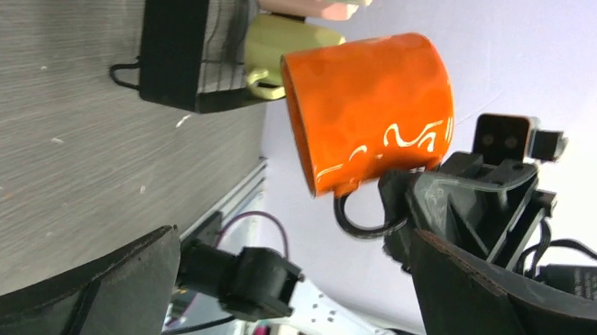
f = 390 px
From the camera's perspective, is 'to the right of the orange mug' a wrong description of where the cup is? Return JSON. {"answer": "yes"}
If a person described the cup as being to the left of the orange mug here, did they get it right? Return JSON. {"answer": "yes"}
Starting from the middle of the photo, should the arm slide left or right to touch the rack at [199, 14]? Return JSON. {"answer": "left"}
